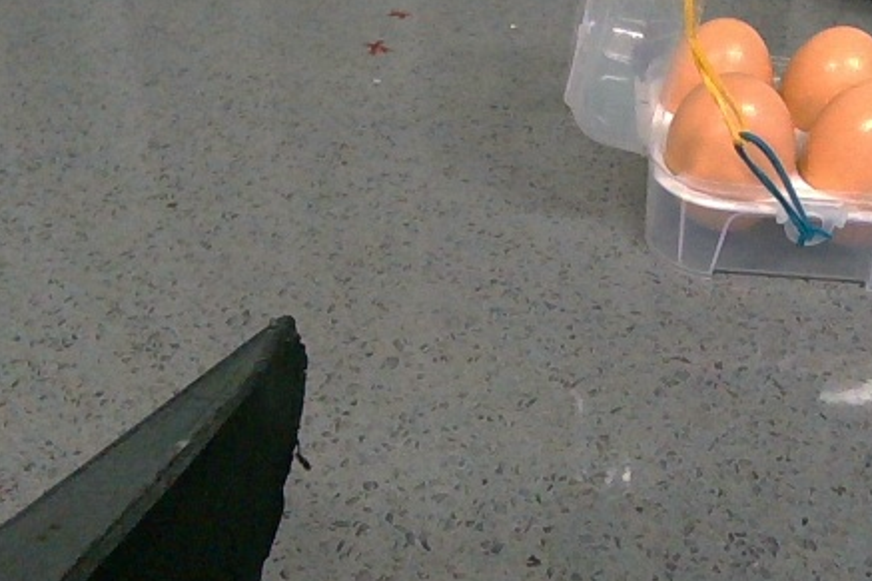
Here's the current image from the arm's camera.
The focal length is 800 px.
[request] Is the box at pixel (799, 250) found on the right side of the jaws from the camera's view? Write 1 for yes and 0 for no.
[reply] 1
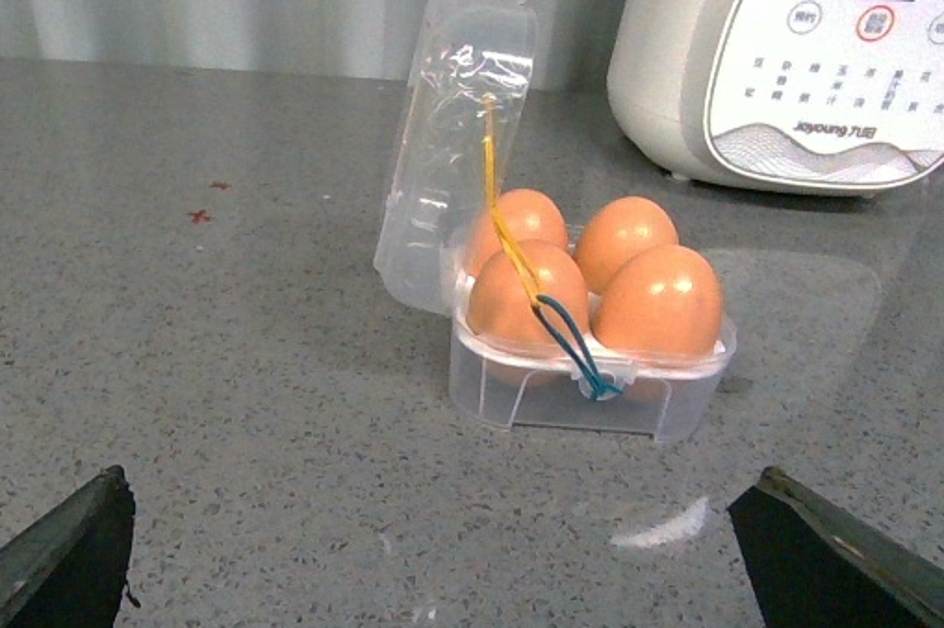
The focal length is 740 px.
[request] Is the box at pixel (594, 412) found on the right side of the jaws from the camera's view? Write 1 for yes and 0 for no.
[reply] 1
